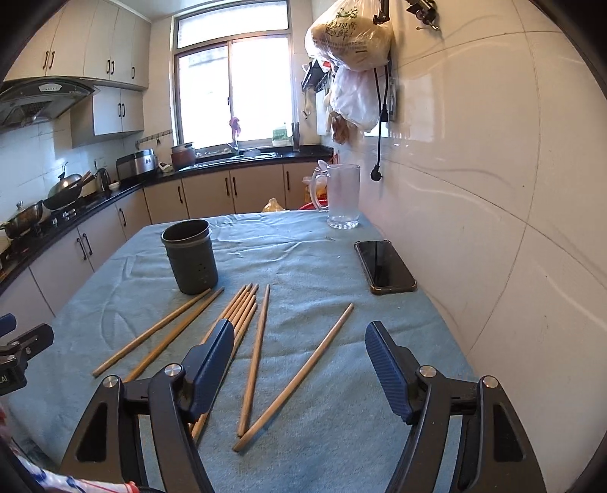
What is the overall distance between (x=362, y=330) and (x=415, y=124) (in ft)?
1.65

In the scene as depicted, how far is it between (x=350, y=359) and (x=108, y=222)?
4.897 feet

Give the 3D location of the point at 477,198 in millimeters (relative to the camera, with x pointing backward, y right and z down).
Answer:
(-306, 309, -111)

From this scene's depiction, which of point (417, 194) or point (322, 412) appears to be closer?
point (322, 412)

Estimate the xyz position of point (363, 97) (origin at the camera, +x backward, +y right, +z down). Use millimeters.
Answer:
(-609, 211, -544)

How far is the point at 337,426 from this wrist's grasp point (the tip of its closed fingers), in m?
0.13

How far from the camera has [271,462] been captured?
0.14 m

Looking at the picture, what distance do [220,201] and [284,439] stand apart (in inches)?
62.71

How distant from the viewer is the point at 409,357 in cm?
8.1

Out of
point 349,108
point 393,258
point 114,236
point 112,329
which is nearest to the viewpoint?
point 112,329

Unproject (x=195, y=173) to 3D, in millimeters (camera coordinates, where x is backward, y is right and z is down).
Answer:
(-1421, -720, -615)

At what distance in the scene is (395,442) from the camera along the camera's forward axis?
0.489 feet

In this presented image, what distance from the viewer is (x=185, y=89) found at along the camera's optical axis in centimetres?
156.1

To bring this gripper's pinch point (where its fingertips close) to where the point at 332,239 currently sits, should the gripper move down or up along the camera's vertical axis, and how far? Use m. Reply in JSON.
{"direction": "up", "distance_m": 0.085}

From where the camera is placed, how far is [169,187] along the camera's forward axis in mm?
1444

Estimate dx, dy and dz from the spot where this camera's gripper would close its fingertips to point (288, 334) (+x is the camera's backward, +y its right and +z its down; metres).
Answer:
(-0.150, -0.015, 0.053)

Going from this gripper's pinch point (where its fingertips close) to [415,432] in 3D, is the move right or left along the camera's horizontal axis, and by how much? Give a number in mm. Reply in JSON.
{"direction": "right", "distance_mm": 32}

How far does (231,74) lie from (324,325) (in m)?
2.27

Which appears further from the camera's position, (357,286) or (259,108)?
(259,108)

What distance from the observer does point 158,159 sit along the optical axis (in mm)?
1757

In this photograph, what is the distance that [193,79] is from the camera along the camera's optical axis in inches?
59.98

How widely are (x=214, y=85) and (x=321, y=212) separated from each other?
1955mm

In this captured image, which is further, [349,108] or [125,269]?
[349,108]

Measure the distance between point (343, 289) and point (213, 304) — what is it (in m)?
0.20

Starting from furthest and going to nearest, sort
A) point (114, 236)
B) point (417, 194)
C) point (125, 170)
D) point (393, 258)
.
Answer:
point (125, 170) → point (114, 236) → point (417, 194) → point (393, 258)

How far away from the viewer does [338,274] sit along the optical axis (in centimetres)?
38.9

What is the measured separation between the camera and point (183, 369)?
70mm
